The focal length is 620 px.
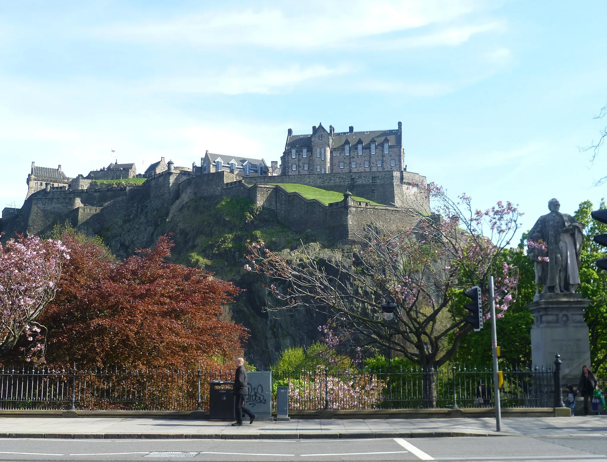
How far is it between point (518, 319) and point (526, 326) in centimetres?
49

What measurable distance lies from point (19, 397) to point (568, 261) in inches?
674

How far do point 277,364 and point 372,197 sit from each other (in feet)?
106

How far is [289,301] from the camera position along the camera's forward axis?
1277 inches

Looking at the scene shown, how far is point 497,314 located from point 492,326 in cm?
1090

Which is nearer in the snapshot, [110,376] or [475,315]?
[475,315]

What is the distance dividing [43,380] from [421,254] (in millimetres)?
13623

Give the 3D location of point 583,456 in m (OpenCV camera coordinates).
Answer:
(4.32, 3.47, 9.61)

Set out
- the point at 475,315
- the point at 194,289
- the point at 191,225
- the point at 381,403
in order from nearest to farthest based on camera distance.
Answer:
the point at 475,315 → the point at 381,403 → the point at 194,289 → the point at 191,225

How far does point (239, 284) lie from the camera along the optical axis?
209 feet

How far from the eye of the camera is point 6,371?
20.4 metres

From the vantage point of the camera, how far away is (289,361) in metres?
50.0

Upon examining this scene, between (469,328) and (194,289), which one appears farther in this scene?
(194,289)

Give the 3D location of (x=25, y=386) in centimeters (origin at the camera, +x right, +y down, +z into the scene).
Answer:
(-920, 515, 2064)

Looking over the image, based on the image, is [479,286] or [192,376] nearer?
[479,286]

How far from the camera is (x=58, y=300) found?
2172cm

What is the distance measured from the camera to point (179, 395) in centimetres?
2000

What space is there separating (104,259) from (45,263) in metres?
6.96

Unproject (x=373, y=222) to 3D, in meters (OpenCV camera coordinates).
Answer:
(7.21, -0.91, 64.69)

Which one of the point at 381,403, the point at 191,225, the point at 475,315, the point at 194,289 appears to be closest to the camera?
the point at 475,315

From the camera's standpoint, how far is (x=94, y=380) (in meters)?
19.4

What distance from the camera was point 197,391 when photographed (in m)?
18.5

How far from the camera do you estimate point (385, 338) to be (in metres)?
19.7
